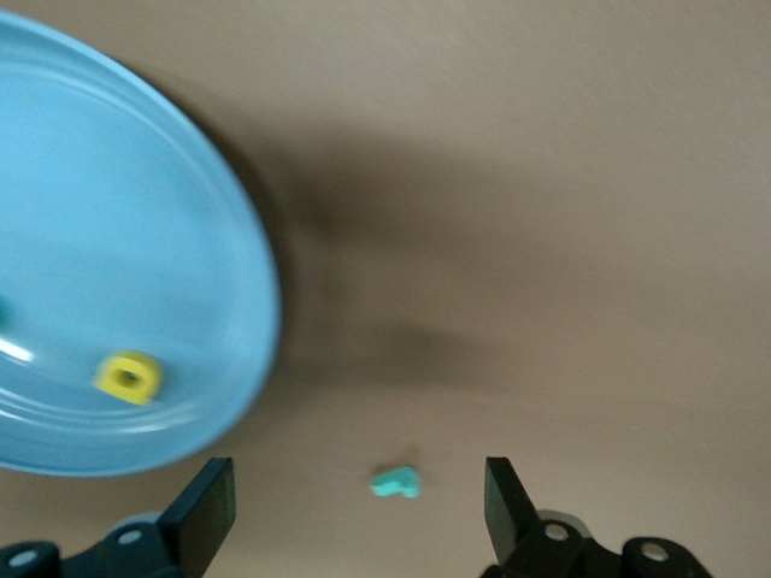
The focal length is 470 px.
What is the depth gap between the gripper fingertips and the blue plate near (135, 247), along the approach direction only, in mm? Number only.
46
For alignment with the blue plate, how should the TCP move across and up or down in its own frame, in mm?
101 left, 79 up
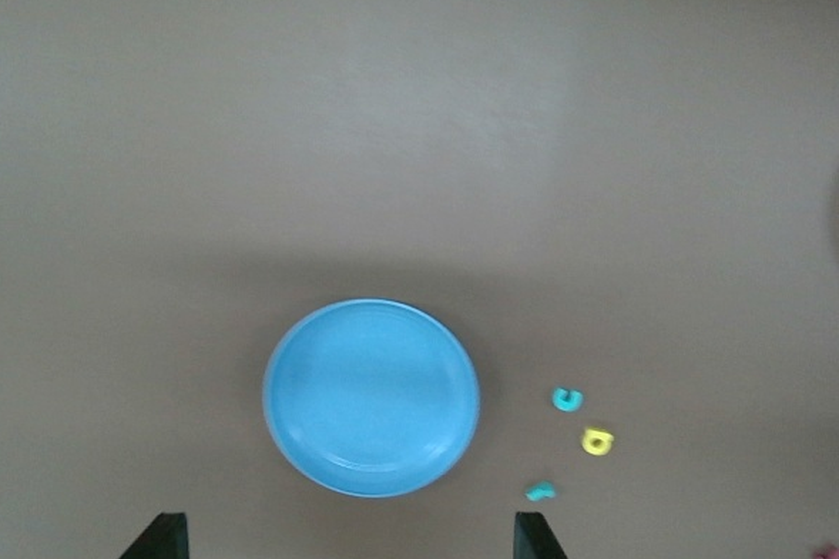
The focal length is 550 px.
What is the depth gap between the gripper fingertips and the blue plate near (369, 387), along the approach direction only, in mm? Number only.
367
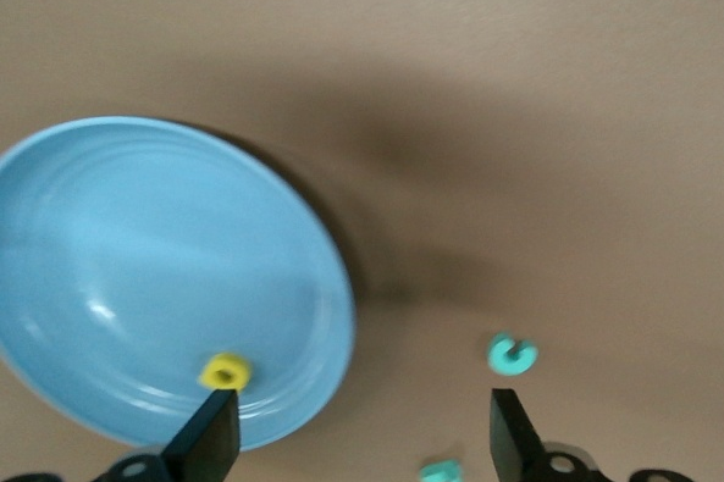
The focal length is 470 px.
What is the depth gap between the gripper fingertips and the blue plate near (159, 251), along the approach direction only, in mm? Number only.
93
